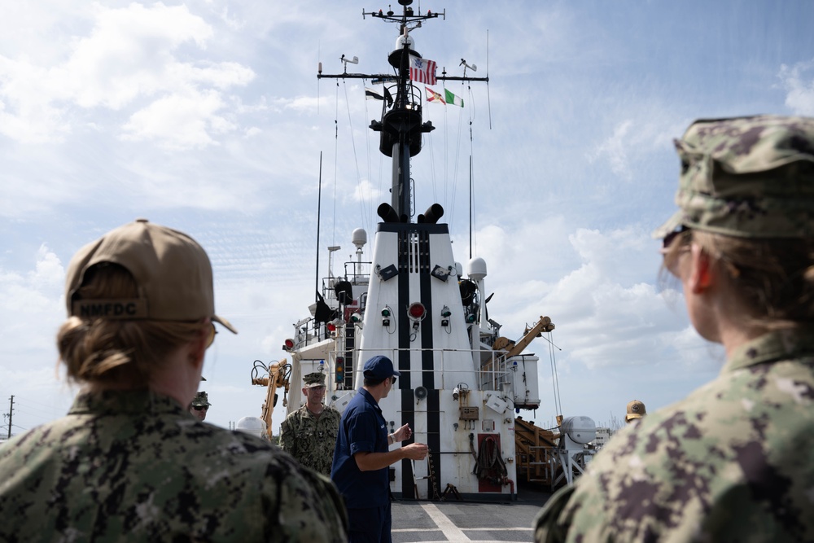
The distance from the camera to the tan ball cap located at (x=151, y=273) comes out to 123 cm.
Along the camera's viewing axis, point (x=740, y=246) is 117 cm out.
The distance from the camera to point (x=761, y=149) is 117 cm.
Along the camera's viewing axis, point (x=750, y=421) is 115 cm out.
Relative to the camera, point (x=718, y=221) sits at a depth of 118 cm.
Measured in 3D, the distance from point (x=761, y=149) to the tan ball cap located at (x=151, y=273) is 77 cm.
